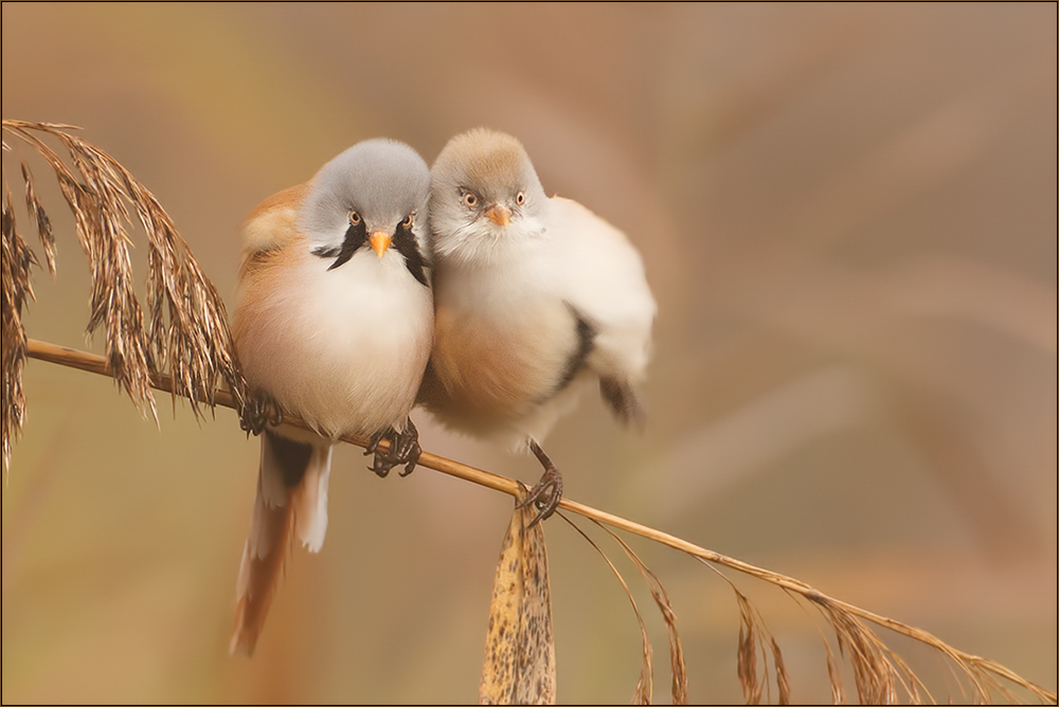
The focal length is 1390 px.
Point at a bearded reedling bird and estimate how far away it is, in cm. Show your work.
Location: (327, 343)
Edges: (251, 652), (374, 140)
Apparent size = √((374 - 251)² + (652 - 140)²) = 527 px
Actual size ≈ 12.6 cm
Distance = focal length · actual size / apparent size = 1390 · 12.6 / 527 = 33.2 cm
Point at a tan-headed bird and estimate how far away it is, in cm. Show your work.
Location: (525, 304)
Edges: (484, 129), (557, 504)
Apparent size = √((557 - 484)² + (504 - 129)²) = 382 px
Actual size ≈ 9.6 cm
Distance = focal length · actual size / apparent size = 1390 · 9.6 / 382 = 34.9 cm
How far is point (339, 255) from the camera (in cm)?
33.1
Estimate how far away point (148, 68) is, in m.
0.492
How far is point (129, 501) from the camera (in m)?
0.479
